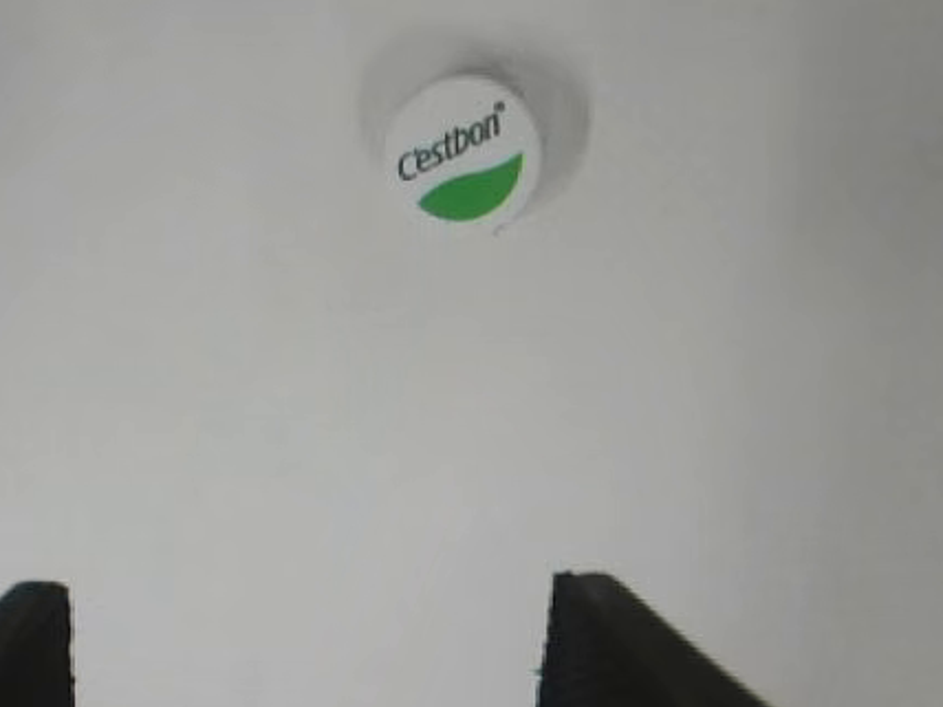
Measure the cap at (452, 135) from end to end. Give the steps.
Physical size ≈ 3.0 cm
Edges: (412, 96), (523, 206)
Size in pixels = √((523 − 412)² + (206 − 96)²) = 156 px
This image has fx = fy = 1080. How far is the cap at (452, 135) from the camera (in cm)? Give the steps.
Distance = focal length × physical size / size in pixels = 1080 × 3.0 / 156 = 20.8 cm
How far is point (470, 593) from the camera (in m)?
0.245
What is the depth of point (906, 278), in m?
0.207
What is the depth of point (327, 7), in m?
0.217
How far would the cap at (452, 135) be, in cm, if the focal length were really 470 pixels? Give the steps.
Distance = focal length × physical size / size in pixels = 470 × 3.0 / 156 = 9.0 cm
